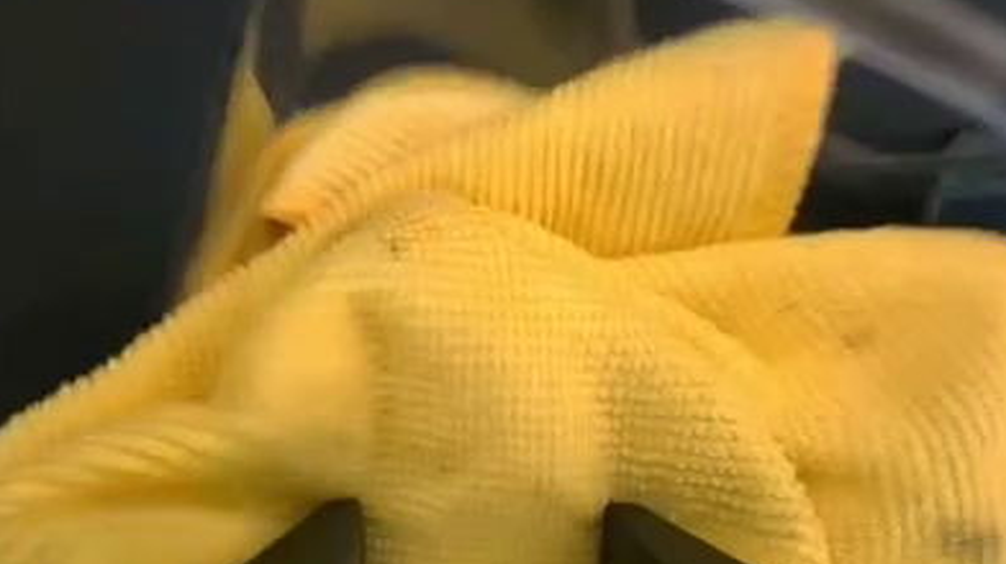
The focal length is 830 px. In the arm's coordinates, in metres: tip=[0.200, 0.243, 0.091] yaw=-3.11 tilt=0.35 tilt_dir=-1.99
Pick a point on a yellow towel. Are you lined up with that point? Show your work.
Yellow towel: pixel (537, 334)
Going straight down, the gripper lands at: (492, 530)
Gap right in the picture ≈ 0.004 m
Gap up in the picture ≈ 0.025 m
Picture right, in the arm's axes = (cos(yaw), sin(yaw)) = (cos(-3.11), sin(-3.11)) = (-1.000, -0.032)
Picture up, in the arm's axes = (-sin(yaw), cos(yaw)) = (0.032, -1.000)
Move = gap right * picture right + gap up * picture up = 0.004 * (-1.000, -0.032) + 0.025 * (0.032, -1.000) = (-0.003, -0.025) m
New position = tip + move = (0.200, 0.243) + (-0.003, -0.025) = (0.197, 0.218) m
Length of the move = sqrt((-0.003)^2 + (-0.025)^2) = 0.025 m
Lined up (within 0.02 m)? 0.025 >= 0.02, so no
